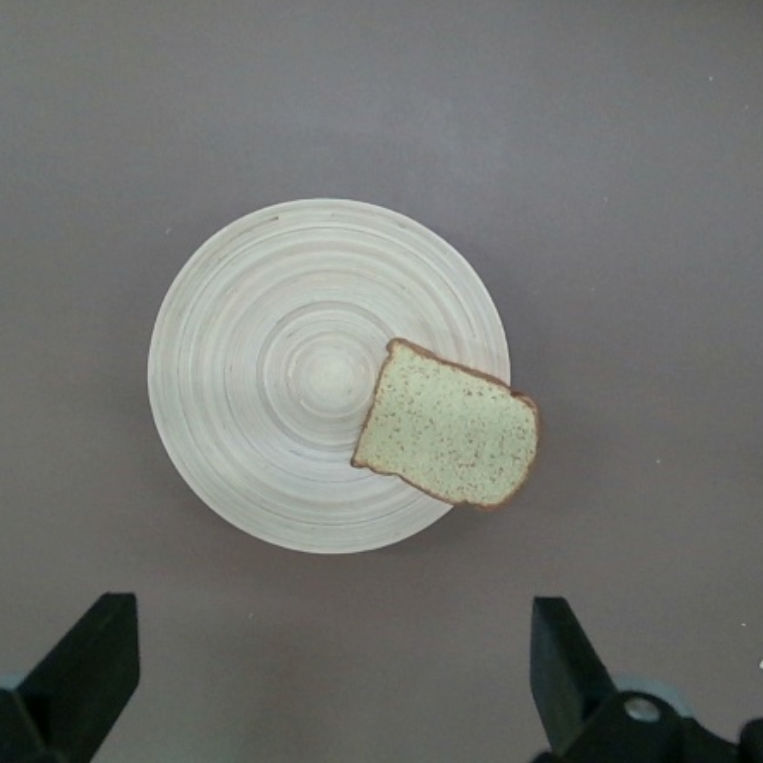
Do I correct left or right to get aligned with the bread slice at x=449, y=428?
right
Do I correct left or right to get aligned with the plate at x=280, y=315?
left
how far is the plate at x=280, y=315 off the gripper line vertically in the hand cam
up 2.5 inches
